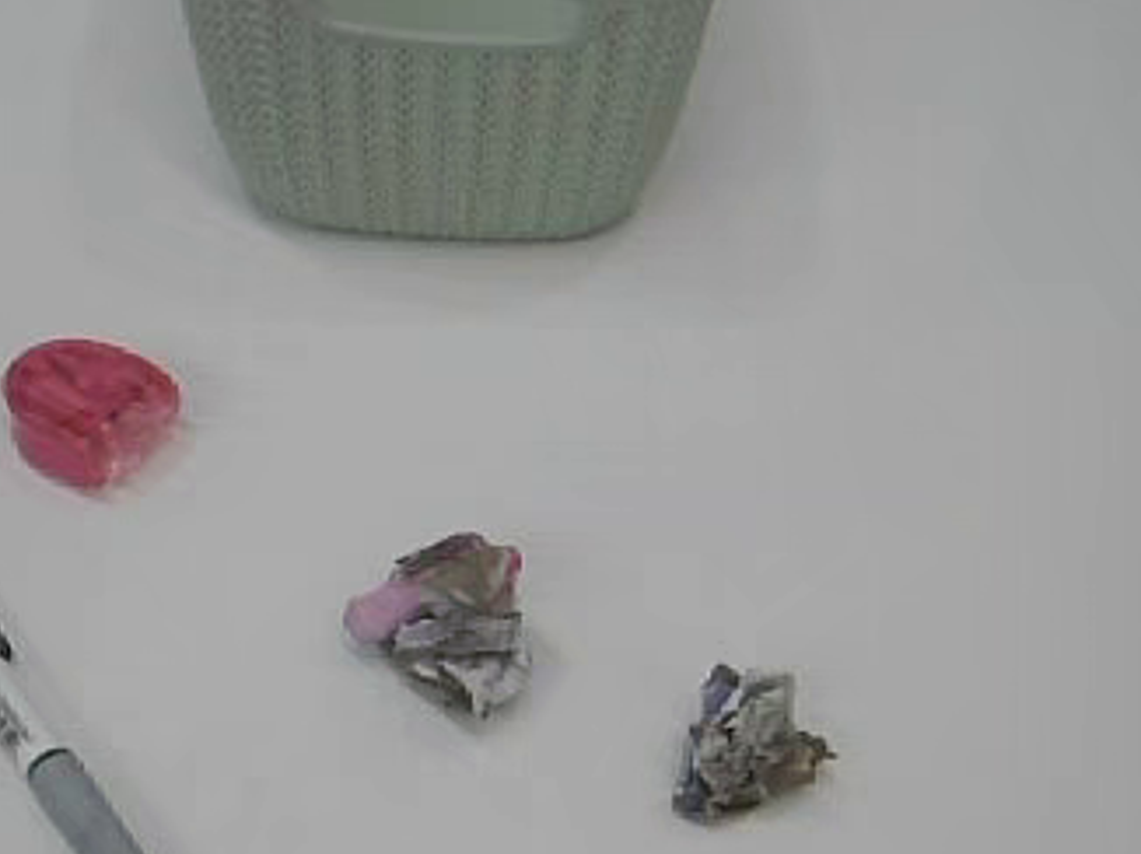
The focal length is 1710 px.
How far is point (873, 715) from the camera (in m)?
0.416
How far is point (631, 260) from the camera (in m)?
0.513
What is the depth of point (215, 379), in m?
0.468
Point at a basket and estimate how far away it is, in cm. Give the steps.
Pixel: (453, 110)
Endpoints: (197, 61), (698, 61)
Size in pixels = 698 − 197 = 501 px
True size ≈ 13.5 cm
Distance = focal length × true size ÷ size in pixels = 1710 × 13.5 ÷ 501 = 46.1 cm
